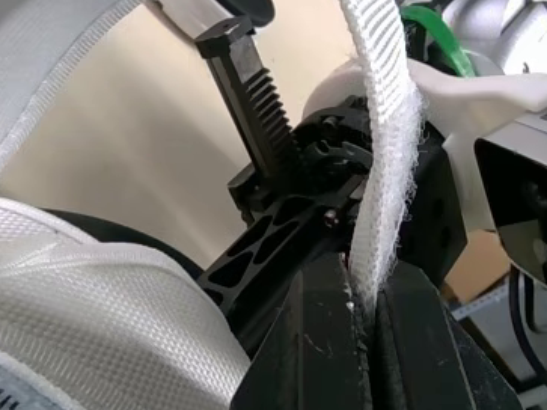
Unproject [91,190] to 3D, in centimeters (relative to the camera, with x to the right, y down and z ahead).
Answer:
(-6.1, -0.5, 20.4)

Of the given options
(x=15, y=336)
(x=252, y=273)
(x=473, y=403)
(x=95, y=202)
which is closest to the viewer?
(x=473, y=403)

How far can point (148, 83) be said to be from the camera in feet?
0.863

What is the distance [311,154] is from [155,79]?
127 mm

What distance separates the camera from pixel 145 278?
0.377 feet

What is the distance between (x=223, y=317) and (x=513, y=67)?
0.125 m

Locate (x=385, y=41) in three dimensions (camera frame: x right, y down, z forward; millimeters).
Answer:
(15, -21, 78)

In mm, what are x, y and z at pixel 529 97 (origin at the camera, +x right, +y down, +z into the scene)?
(58, -24, 133)

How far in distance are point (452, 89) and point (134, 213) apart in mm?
119

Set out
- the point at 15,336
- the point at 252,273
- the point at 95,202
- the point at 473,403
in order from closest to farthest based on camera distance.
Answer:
the point at 473,403
the point at 15,336
the point at 252,273
the point at 95,202

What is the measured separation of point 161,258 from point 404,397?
0.070 meters

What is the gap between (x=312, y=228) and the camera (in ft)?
0.492

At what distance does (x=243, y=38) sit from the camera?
150 millimetres

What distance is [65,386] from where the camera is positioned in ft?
0.274

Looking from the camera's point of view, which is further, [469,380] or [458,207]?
[458,207]

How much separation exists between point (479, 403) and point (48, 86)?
9.3 cm

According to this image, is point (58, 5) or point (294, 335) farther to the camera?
point (58, 5)

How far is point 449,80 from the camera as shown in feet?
0.500

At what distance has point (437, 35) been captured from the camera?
0.562 ft

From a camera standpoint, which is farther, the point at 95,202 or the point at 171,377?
the point at 95,202

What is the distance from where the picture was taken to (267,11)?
338mm

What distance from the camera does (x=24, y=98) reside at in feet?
0.364

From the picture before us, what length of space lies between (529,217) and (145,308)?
0.294ft
